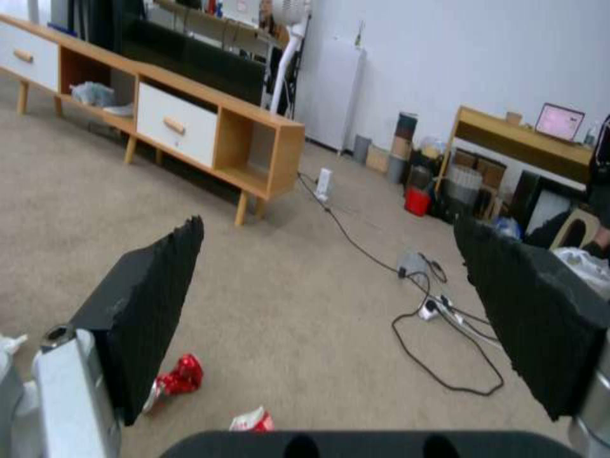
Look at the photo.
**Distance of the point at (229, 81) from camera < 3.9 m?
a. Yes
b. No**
a

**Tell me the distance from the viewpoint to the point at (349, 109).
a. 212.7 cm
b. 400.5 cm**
b

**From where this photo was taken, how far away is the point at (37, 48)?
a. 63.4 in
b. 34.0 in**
a

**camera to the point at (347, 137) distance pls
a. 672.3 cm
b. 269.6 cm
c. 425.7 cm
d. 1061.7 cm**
c

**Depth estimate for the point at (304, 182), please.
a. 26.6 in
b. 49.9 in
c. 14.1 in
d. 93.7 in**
d

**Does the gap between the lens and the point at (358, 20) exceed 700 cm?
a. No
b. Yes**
a

